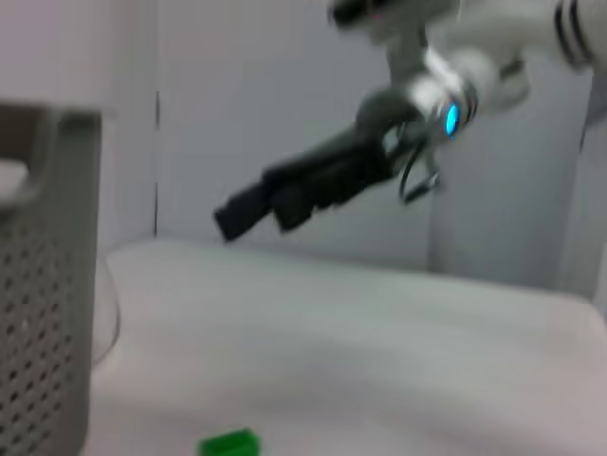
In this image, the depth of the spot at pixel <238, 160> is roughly 81cm.
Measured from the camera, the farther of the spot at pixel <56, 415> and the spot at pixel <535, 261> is the spot at pixel <535, 261>.
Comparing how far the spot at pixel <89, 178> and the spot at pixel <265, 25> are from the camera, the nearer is the spot at pixel <89, 178>.
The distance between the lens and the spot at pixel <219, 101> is 80cm.
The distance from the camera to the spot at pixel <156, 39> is 80cm.
